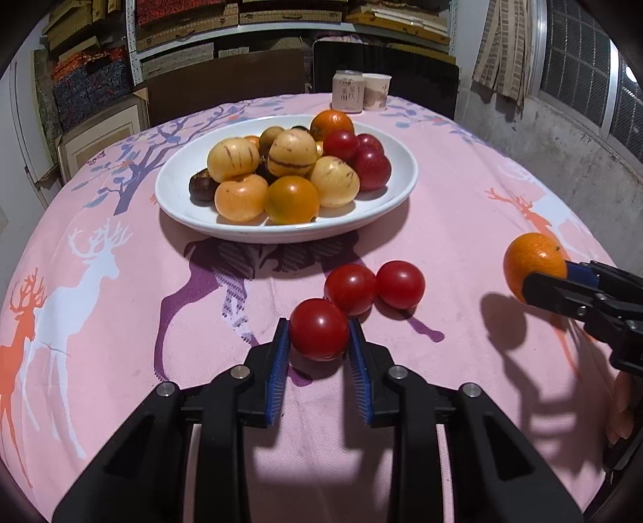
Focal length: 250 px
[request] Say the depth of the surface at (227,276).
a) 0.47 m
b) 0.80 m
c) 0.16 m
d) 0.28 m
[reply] c
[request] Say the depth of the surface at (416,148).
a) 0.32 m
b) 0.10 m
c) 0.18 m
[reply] a
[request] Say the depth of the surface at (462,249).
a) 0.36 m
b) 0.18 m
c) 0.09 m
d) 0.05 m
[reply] b
